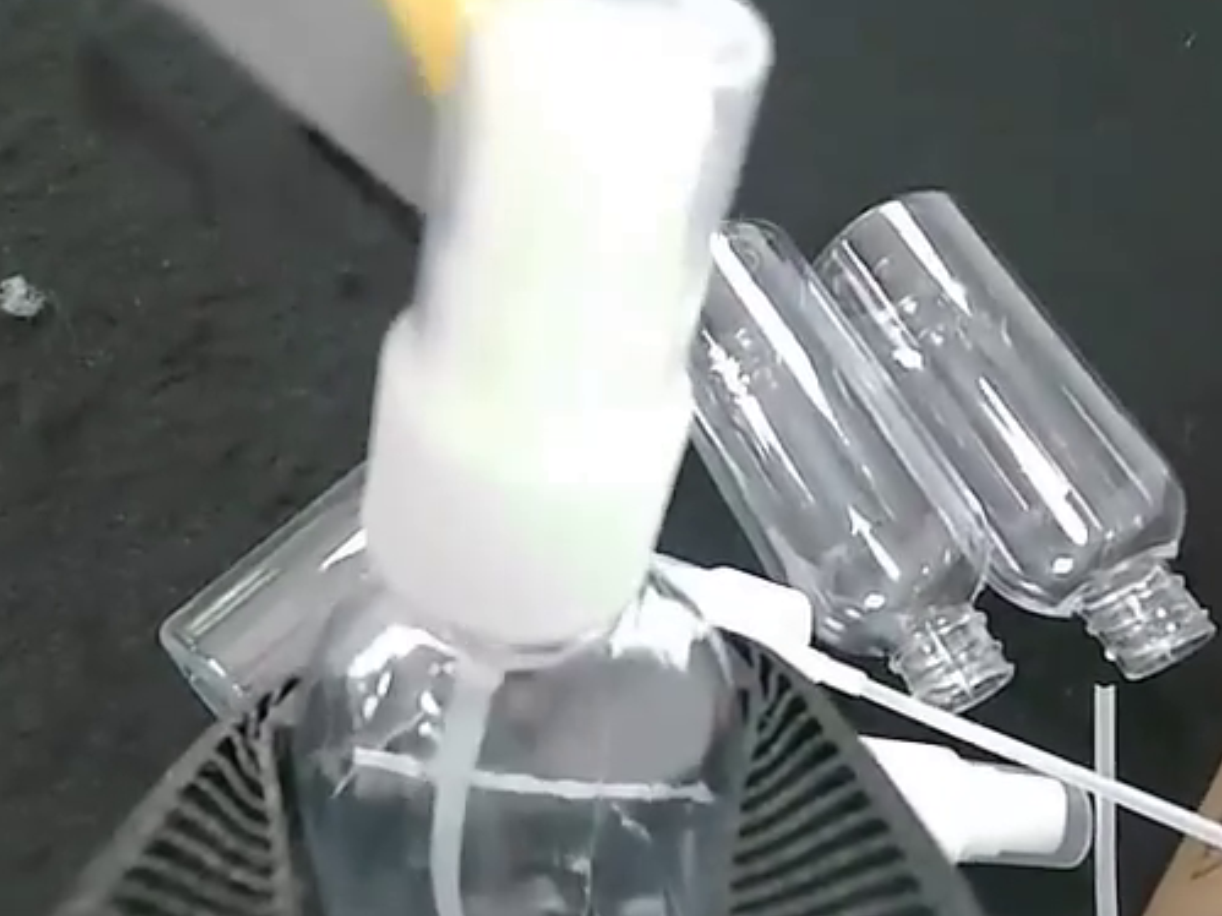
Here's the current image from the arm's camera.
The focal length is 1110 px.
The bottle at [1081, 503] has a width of 4 centimeters.
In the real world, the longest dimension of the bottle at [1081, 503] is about 12 centimeters.
